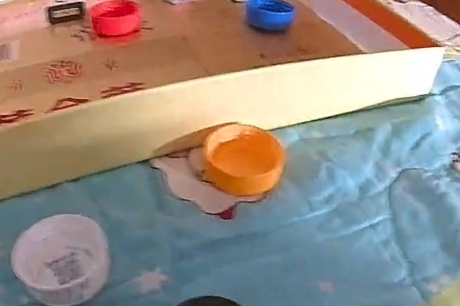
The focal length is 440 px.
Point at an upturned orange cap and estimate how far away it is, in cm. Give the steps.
Position in the image: (243, 159)
Edges: (199, 147), (281, 174)
Apparent size = sqrt((281 - 199)^2 + (174 - 147)^2) = 86 px
True size ≈ 3.3 cm
Depth = focal length * true size / apparent size = 440 * 3.3 / 86 = 16.9 cm
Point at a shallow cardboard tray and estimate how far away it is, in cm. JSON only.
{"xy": [143, 145], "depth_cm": 16.8}
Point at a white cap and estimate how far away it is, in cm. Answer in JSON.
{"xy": [62, 250], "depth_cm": 13.4}
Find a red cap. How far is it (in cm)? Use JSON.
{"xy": [116, 16], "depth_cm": 24.0}
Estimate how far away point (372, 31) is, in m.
0.24
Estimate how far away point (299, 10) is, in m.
0.28
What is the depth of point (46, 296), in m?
0.12
